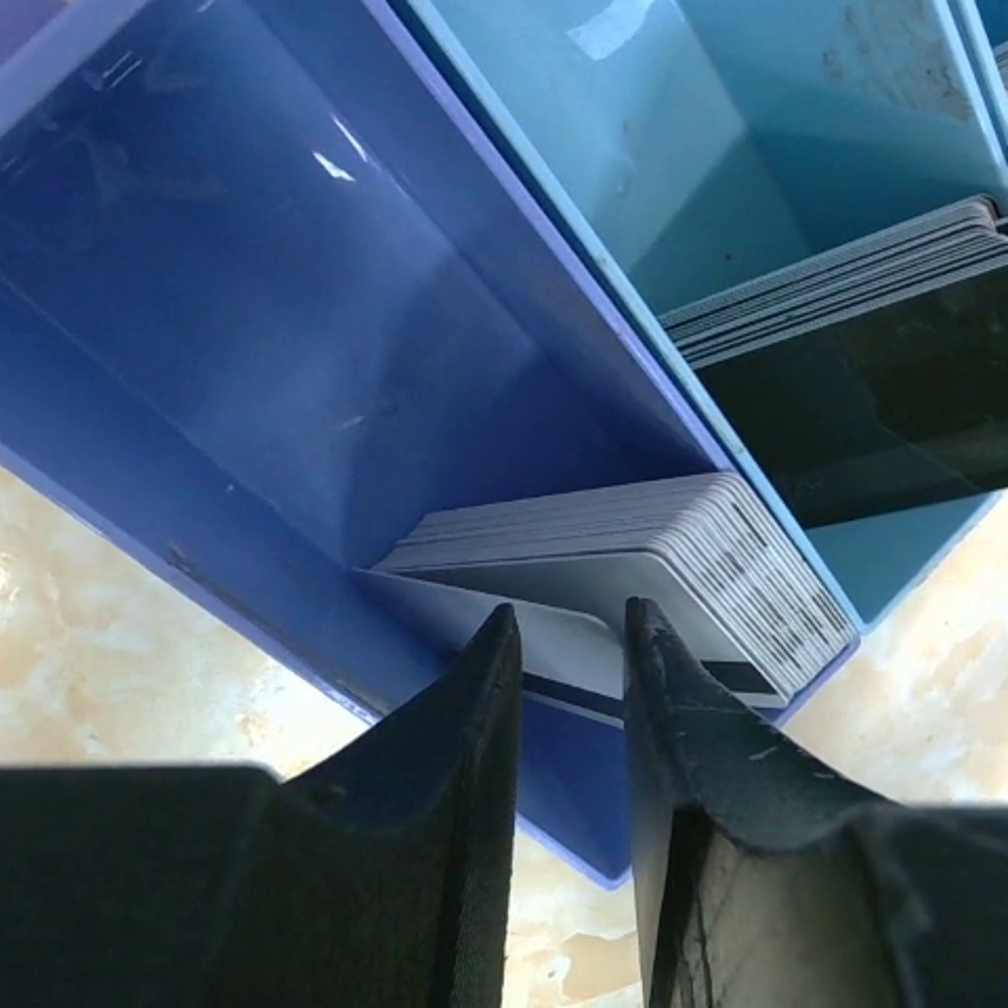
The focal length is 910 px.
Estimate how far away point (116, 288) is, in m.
0.169
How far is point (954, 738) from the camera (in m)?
0.345
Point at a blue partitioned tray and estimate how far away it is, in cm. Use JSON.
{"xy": [204, 271], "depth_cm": 17.4}
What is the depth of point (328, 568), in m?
0.202
